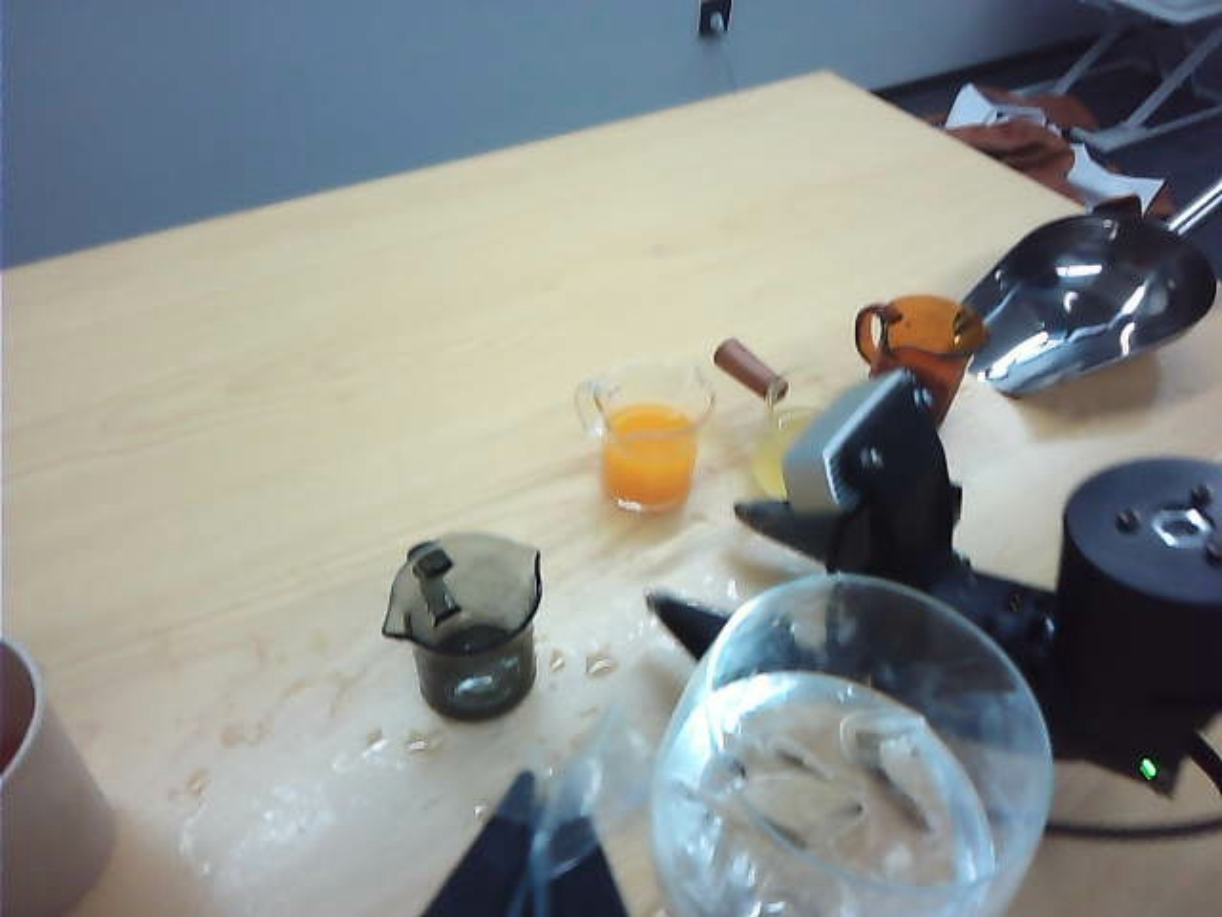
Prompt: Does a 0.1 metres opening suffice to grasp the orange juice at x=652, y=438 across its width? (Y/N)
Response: Y

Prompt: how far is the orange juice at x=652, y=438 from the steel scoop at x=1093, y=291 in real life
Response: The real-world distance between the steel scoop at x=1093, y=291 and the orange juice at x=652, y=438 is approximately 0.350 metres.

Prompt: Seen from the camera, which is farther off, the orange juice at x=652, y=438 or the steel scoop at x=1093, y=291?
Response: Ranking the orange juice at x=652, y=438 and the steel scoop at x=1093, y=291 by depth, the farther comes out as the steel scoop.

